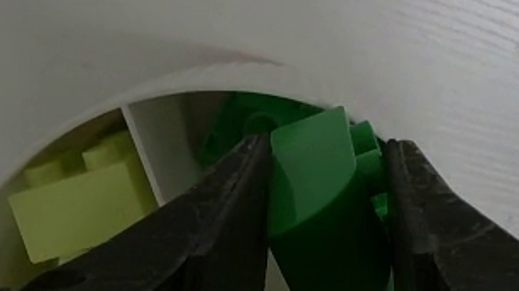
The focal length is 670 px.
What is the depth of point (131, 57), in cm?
25.4
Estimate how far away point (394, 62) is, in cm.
26.3
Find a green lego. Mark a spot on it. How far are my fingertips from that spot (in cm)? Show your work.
Where the fingertips would meet: pixel (328, 153), depth ≈ 14.9 cm
Green lego: pixel (81, 199), depth ≈ 17.1 cm
Ahead = object depth - fingertip depth = 17.1 - 14.9 = 2.2 cm
Right of the fingertips ≈ -6.4 cm
Down from the fingertips ≈ 1.4 cm
Straight-line distance = sqrt(ahead^2 + right^2 + down^2) = sqrt(2.2^2 + (-6.4)^2 + 1.4^2) = 6.9 cm
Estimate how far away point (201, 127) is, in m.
0.218
